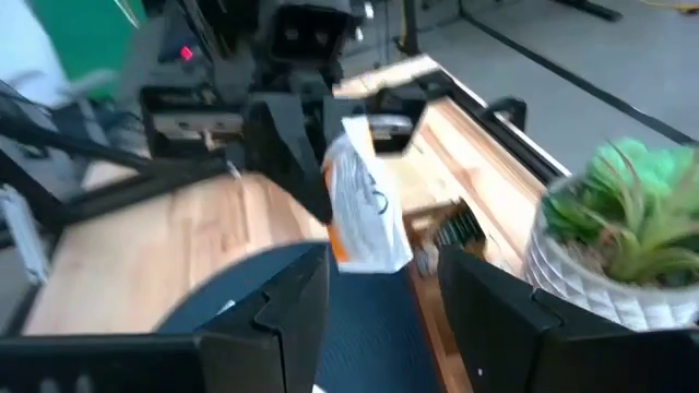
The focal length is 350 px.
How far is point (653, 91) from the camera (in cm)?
186.4
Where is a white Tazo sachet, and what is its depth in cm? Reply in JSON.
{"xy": [367, 229], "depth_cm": 15.4}
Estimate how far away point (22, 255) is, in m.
0.522
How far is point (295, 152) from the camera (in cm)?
19.1
